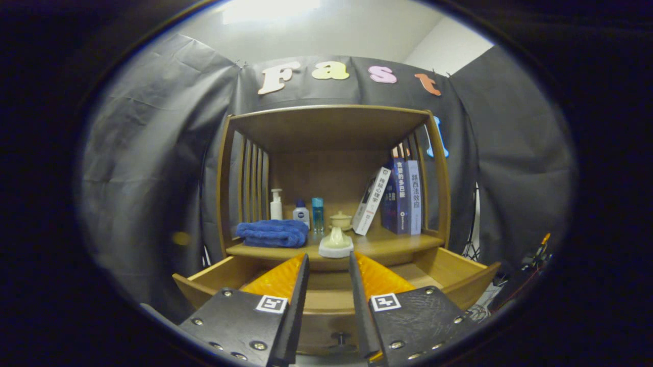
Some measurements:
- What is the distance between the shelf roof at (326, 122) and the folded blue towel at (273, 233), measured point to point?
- 0.372m.
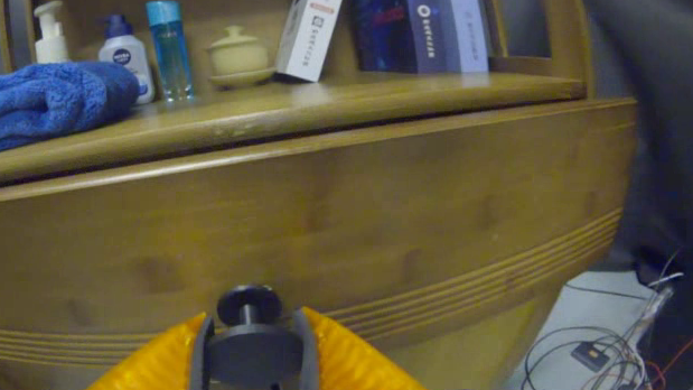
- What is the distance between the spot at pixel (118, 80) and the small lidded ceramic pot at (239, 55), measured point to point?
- 0.161m.
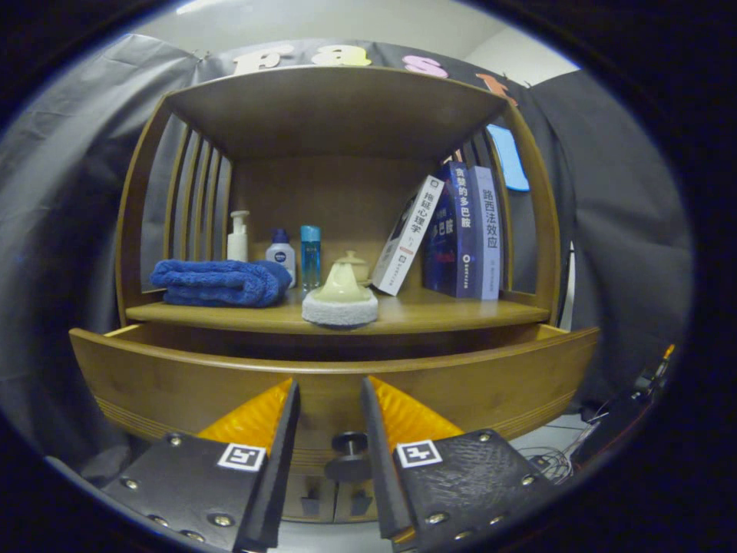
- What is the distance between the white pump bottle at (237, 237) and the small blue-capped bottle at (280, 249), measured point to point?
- 0.097m.
